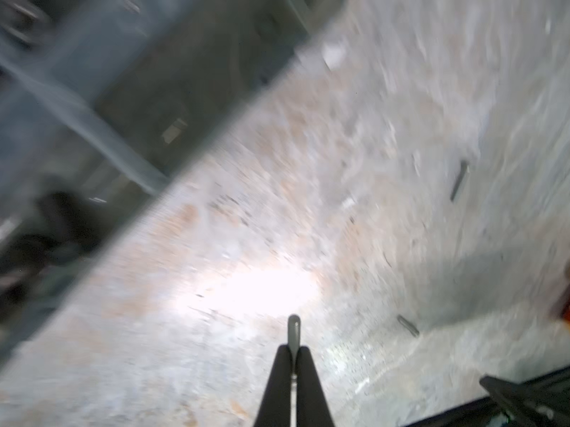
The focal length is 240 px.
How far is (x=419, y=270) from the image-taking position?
0.848 ft

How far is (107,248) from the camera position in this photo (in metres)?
0.177

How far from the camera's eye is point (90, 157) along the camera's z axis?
0.154m

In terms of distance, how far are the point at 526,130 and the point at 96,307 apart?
44.0 cm

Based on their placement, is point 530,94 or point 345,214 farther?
point 530,94

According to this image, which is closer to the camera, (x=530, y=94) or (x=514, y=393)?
(x=514, y=393)

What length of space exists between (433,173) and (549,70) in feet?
0.548

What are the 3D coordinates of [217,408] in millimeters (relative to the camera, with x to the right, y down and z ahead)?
(-66, 179, 235)

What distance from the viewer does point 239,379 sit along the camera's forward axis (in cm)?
23.4

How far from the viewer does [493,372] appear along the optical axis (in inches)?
13.29

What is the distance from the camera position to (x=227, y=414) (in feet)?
0.784

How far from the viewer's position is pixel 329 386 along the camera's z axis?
264mm

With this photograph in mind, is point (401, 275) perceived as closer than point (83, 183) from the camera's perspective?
No

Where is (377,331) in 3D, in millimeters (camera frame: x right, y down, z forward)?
(103, 123, 263)

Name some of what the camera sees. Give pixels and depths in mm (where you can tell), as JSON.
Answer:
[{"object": "grey marbled bench", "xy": [322, 110], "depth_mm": 195}, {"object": "thin silver screw", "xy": [293, 327]}]

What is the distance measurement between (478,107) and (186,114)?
0.883 ft

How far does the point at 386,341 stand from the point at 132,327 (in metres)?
0.256

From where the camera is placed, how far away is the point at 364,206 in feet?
0.736
